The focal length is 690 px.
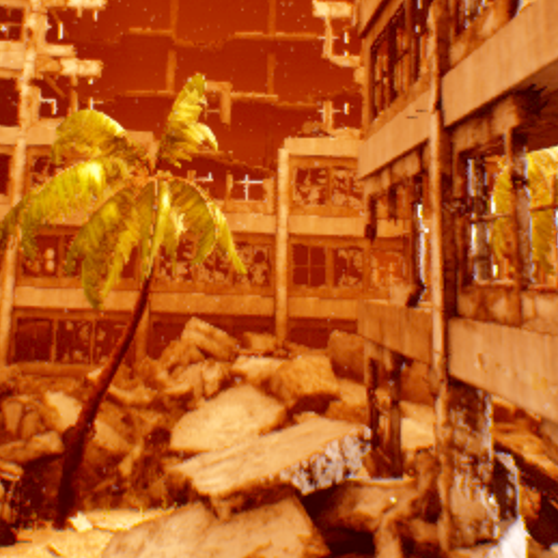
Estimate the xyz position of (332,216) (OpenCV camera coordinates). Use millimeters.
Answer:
(1960, -2522, 26433)

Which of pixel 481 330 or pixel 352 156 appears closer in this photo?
pixel 481 330

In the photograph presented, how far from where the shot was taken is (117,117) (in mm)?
35092

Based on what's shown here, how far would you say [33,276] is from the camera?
25.4m

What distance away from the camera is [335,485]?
1142 centimetres

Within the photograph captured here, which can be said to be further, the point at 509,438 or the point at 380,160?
the point at 509,438

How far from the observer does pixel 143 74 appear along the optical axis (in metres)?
36.9

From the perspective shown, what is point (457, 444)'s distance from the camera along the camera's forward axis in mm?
8872

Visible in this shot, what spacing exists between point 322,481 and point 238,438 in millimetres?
7180

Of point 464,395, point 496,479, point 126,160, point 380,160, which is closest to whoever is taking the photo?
point 464,395

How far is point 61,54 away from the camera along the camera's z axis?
25281 mm

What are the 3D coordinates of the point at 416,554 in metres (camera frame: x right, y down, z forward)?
(1.58, 3.14, 9.30)

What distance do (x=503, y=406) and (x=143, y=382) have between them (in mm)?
10540

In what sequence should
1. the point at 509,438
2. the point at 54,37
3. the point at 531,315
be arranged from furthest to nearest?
the point at 54,37 > the point at 509,438 > the point at 531,315

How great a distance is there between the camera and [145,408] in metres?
19.8

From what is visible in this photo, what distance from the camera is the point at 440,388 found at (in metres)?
9.10

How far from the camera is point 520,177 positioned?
23.5ft

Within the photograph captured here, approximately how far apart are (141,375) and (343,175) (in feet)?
50.0

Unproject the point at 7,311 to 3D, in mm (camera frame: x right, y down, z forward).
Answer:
(-9952, 1061, 25133)

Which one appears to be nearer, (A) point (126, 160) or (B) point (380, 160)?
(B) point (380, 160)

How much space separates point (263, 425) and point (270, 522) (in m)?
8.43

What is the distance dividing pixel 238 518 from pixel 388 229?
1746 cm

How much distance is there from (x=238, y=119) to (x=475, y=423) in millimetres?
28202
